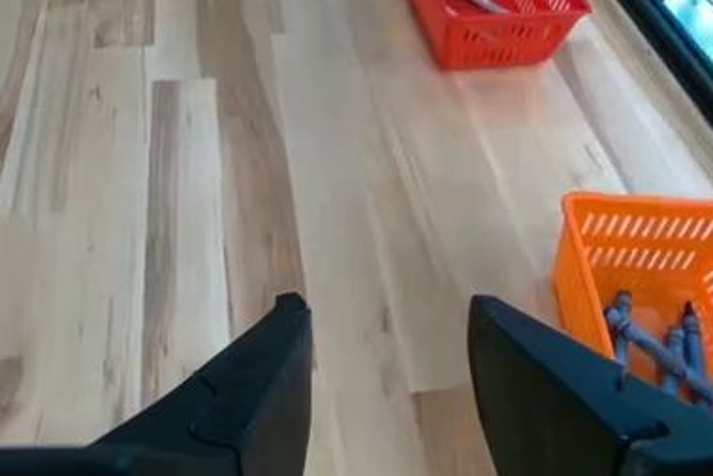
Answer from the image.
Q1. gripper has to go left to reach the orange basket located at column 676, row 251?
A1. No.

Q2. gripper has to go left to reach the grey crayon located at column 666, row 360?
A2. No.

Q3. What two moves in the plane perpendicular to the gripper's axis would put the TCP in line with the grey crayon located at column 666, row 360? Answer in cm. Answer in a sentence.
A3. To line the gripper up with the grey crayon located at column 666, row 360 in its own frame, it should move 15.7cm to the right and 12.5cm down.

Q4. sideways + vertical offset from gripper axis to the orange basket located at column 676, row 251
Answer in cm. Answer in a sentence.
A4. In the tool frame, pointing the fingers straight at the orange basket located at column 676, row 251 calls for a shift of 17.9cm to the right and 8.5cm down.

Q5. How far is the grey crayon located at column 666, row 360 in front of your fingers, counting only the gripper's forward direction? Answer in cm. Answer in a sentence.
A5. The gripper's remaining advance to be level with the grey crayon located at column 666, row 360 is 17.2cm.

